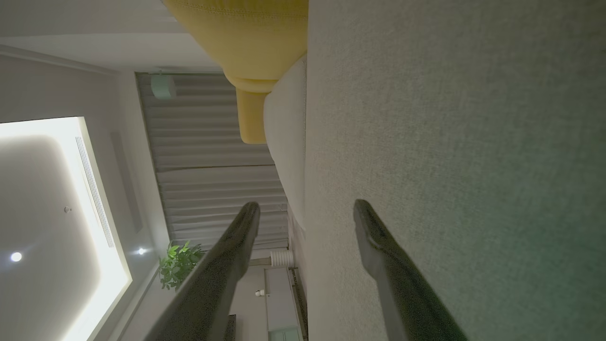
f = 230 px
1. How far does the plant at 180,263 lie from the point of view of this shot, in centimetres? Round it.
The camera is 324 cm from the plant at 180,263.
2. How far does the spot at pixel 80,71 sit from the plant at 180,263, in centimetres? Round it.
~260 cm
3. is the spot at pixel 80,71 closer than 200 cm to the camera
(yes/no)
No
